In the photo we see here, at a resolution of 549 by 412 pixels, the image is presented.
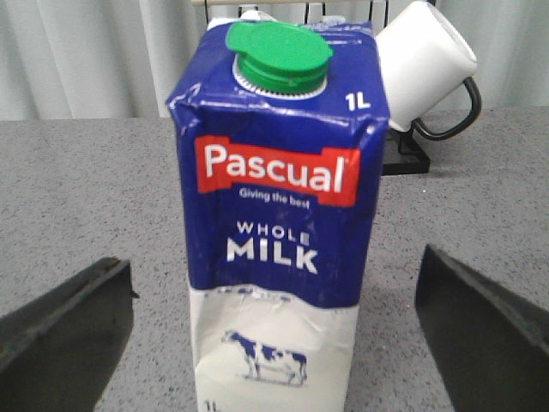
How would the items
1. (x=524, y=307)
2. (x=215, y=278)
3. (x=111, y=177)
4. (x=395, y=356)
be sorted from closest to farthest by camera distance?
(x=524, y=307), (x=215, y=278), (x=395, y=356), (x=111, y=177)

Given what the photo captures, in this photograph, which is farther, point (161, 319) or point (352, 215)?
point (161, 319)

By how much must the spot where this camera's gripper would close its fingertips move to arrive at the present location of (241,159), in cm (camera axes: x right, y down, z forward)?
(-1.1, -4.3, 2.7)

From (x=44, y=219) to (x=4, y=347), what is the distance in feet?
1.220

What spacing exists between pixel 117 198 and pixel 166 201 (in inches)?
1.97

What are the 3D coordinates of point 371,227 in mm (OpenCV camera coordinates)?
(34, 14, 150)

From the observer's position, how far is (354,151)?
133 millimetres

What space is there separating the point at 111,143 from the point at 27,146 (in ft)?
0.329

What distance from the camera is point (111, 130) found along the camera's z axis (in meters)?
0.556

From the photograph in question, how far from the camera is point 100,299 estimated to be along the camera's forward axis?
3.69 inches

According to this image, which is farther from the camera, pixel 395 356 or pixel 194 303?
pixel 395 356

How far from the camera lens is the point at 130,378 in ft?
0.865

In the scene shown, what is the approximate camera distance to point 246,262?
16.4 cm

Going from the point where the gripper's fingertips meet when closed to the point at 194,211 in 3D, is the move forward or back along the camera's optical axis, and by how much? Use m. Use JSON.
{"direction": "forward", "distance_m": 0.037}

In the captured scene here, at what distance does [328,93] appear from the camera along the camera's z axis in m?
0.140

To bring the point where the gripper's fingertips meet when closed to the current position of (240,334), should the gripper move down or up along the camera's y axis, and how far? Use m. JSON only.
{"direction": "down", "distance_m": 0.030}

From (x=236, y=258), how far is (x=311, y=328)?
4.3 centimetres

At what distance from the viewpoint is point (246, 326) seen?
7.11 inches

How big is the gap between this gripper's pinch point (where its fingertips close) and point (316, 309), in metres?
0.055

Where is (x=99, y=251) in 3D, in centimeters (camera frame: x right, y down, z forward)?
(-14.9, 5.4, 36.1)

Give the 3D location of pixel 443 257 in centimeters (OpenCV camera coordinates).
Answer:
(4.3, 1.8, 10.9)

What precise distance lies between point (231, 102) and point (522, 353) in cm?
10.0

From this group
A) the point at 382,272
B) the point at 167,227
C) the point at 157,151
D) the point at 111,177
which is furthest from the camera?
the point at 157,151

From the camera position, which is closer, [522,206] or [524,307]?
[524,307]

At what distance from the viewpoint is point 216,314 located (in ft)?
0.586

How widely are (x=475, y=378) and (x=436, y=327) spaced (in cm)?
1.8

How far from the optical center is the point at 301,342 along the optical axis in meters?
0.177
